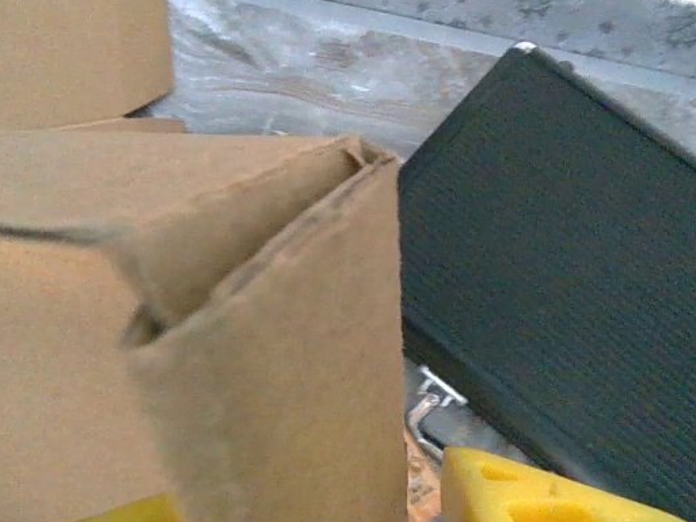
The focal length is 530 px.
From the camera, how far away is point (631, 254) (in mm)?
296

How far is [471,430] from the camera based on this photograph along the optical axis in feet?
1.08

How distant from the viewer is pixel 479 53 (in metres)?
0.42

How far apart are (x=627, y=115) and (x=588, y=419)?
7.37 inches

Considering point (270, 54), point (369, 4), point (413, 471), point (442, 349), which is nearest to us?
point (442, 349)

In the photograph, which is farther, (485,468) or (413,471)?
(413,471)

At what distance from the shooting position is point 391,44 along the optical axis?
1.381ft

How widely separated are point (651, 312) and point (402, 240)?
5.67 inches

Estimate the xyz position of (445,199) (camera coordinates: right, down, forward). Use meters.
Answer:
(0.057, -0.035, 0.308)

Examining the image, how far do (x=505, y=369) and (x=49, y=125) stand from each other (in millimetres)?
355

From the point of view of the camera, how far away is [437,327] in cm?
28.6

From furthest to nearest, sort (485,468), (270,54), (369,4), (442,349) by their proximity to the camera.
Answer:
(369,4)
(270,54)
(442,349)
(485,468)

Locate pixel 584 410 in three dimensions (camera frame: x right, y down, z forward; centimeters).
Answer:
(12.5, 7.9, 27.2)

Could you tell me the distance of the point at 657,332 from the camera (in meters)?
0.28

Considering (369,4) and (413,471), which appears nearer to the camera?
(413,471)

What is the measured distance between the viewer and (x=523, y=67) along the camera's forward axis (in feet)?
1.10

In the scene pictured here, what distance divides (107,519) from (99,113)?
382mm

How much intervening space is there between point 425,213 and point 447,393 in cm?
10.6

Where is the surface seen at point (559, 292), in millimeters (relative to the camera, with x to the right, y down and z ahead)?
(118, 17, 290)

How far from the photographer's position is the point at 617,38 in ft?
1.35

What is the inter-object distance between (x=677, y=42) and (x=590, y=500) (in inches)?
17.63

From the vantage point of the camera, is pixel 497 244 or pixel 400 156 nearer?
pixel 497 244

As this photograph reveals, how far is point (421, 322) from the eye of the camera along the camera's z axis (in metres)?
0.29
